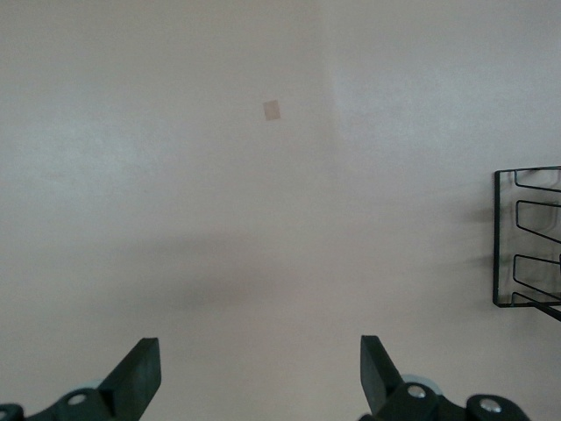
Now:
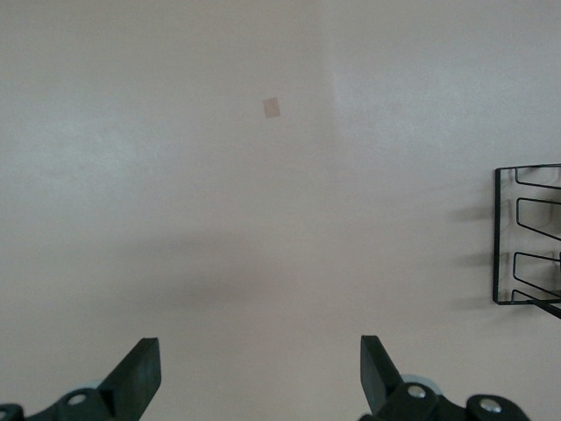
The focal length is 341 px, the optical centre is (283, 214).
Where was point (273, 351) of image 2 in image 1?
[274, 353]
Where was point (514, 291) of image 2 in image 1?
[514, 294]
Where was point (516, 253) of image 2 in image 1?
[516, 256]
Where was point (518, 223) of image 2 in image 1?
[518, 225]
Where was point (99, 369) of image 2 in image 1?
[99, 372]
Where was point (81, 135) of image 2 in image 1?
[82, 138]
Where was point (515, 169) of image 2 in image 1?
[515, 172]
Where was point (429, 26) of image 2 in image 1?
[429, 30]
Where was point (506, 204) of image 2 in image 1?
[505, 207]
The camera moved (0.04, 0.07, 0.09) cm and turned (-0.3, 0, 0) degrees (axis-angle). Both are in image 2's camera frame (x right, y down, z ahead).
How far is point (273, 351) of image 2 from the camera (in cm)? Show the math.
Same point in image 1: (274, 353)
Lens distortion: small
With the camera's turn undone = (274, 353) rotated by (0.3, 0, 0) degrees = (274, 351)
Parallax in x = 274 - 273 = 1 px, too small to triangulate
Depth ≈ 59.9 cm
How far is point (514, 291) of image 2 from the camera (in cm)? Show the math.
Same point in image 1: (514, 294)
Lens distortion: small
With the camera's turn undone = (514, 294) rotated by (0.3, 0, 0) degrees = (514, 292)
Parallax in y = 292 - 291 = 1 px, too small to triangulate
Depth ≈ 55.9 cm
